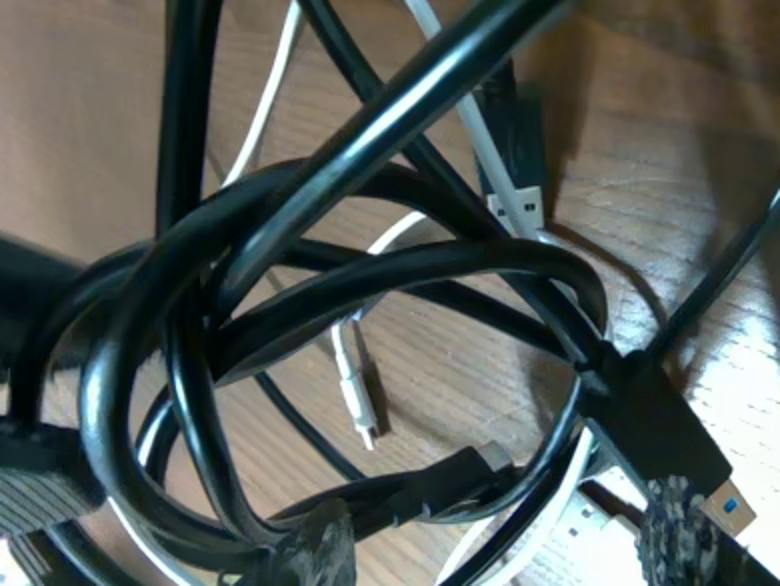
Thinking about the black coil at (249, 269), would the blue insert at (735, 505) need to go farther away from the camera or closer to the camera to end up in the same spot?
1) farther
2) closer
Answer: 2)
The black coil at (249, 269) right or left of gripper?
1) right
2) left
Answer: 2)
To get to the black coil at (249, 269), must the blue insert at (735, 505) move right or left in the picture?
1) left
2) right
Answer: 1)
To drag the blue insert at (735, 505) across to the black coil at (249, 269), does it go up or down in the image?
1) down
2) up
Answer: 2)
